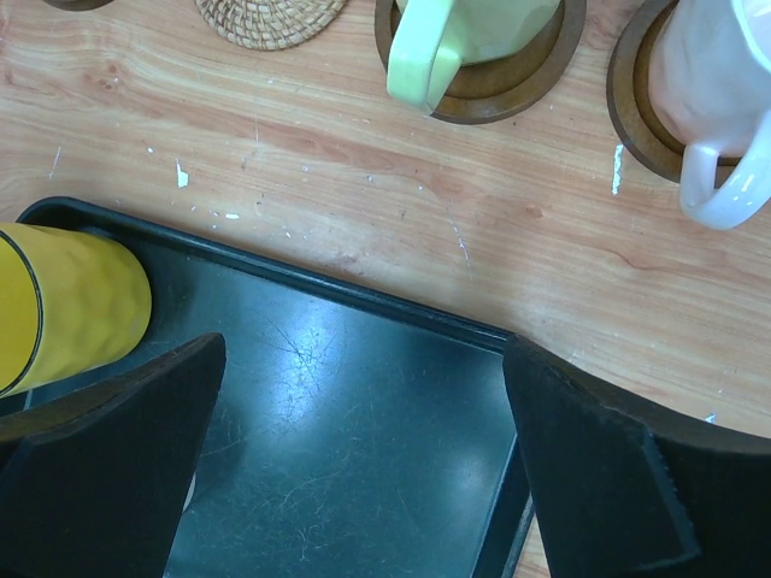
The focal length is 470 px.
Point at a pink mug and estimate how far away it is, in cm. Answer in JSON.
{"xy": [711, 59], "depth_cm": 16.7}
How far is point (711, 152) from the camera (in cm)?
20.7
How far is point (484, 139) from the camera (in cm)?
25.7
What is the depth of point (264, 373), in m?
0.284
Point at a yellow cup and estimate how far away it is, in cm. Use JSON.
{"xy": [76, 300], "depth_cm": 23.1}
